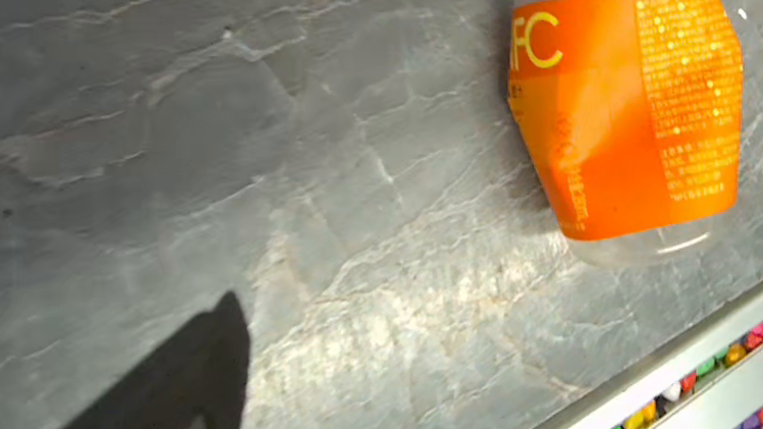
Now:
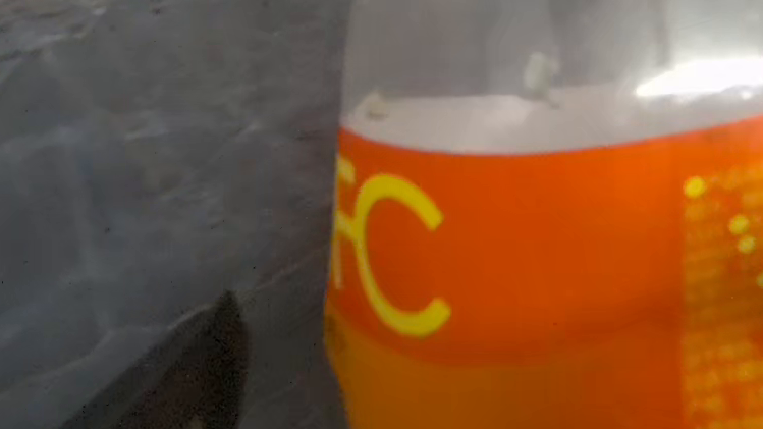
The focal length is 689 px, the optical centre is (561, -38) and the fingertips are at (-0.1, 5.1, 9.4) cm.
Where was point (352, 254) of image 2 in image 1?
[523, 49]
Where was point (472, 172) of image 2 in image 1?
[566, 4]
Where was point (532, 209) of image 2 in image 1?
[587, 15]
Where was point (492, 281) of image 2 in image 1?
[576, 41]
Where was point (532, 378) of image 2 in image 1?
[593, 80]
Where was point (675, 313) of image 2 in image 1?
[639, 57]
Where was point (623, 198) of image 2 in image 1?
[616, 9]
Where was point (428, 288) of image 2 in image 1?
[554, 48]
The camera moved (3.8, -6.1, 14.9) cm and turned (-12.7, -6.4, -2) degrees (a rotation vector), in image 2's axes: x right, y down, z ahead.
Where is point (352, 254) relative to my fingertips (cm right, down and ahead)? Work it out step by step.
Same point in image 1: (523, 49)
Lens distortion: small
Corrected for the turn = (523, 49) rotated by (12.7, 6.4, 2) degrees = (600, -105)
Shift in y = -105 - 254 = -359 px
Pixels from centre = -105 - (-38) = -67 px
Depth = (focal length * move down - pixels from centre * move ahead) / shift = (689 * (-6.1) - (-67) * 14.9) / (-359) = (-4202.9 - (-998.3)) / (-359) = -3204.6 / (-359) = 8.9 cm
Right of the camera ≈ -2.7 cm
Down from the camera ≈ 3.5 cm
Offset = (right, down, depth) - fingertips = (-2.7, 3.5, 8.9) - (-0.1, 5.1, 9.4) = (-2.6, -1.6, -0.5) cm
Between the fingers? maybe
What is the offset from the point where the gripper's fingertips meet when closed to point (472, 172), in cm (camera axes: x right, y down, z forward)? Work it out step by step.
Same point in image 1: (566, 4)
Lens distortion: small
Corrected for the turn = (566, 4) rotated by (12.7, 6.4, 2) degrees = (645, -149)
Shift in y = -149 - 172 = -321 px
Pixels from centre = -149 - (-38) = -111 px
Depth = (focal length * move down - pixels from centre * move ahead) / shift = (689 * (-6.1) - (-111) * 14.9) / (-321) = (-4202.9 - (-1653.9)) / (-321) = -2549 / (-321) = 7.9 cm
Right of the camera = (x - centre x) * depth / focal length = (472 - 561) * 7.9 / 689 = -1.0 cm
Down from the camera = (y - centre y) * depth / focal length = (172 - (-38)) * 7.9 / 689 = 2.4 cm
Offset = (right, down, depth) - fingertips = (-1.0, 2.4, 7.9) - (-0.1, 5.1, 9.4) = (-0.9, -2.7, -1.5) cm
Between the fingers? no
